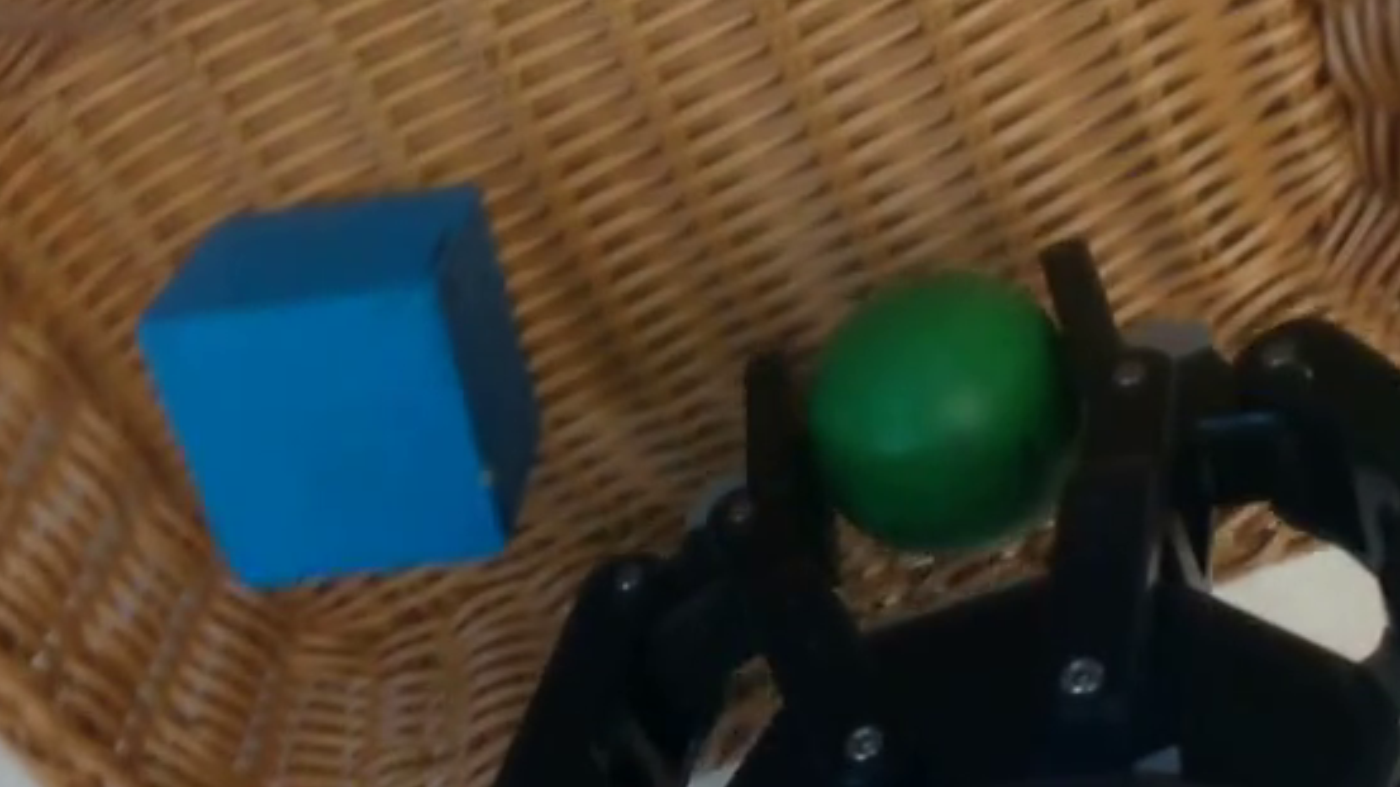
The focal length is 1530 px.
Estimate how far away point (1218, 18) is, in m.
0.275
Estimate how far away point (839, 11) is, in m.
0.273
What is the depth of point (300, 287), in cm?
25.1
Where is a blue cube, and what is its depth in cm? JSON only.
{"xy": [332, 347], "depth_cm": 24.7}
